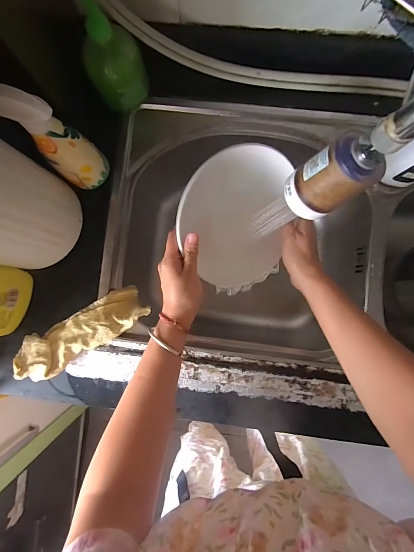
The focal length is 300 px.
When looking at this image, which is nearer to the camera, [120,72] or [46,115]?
[46,115]

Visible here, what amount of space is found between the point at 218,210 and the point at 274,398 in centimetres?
30.0

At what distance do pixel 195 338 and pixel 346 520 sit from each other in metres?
0.391

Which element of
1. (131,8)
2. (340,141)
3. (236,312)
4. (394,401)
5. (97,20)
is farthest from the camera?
(236,312)

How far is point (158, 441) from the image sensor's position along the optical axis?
339 millimetres

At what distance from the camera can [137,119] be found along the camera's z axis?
48.5cm

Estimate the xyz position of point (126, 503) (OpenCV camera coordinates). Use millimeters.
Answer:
(-80, 225, 299)

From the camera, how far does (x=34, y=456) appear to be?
2.521 ft

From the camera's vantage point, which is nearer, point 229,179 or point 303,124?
point 229,179

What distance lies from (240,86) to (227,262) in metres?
0.285

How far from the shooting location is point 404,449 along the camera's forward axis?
29.2cm

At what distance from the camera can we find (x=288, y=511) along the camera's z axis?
275 mm

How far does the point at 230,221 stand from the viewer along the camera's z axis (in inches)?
16.21

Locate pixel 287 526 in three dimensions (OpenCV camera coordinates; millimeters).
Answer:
(68, 212, 260)

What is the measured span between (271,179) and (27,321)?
0.430 meters

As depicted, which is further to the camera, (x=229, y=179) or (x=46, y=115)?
(x=229, y=179)

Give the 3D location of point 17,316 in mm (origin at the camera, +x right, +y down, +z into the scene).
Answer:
(-290, 61, 449)

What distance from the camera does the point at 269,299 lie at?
2.513 ft

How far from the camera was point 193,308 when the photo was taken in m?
0.379

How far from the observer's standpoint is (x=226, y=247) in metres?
0.427

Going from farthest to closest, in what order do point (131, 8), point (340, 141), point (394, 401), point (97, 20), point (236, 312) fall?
point (236, 312), point (131, 8), point (97, 20), point (394, 401), point (340, 141)

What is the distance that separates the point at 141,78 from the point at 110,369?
45.0 centimetres

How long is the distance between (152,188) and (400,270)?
1.632 feet
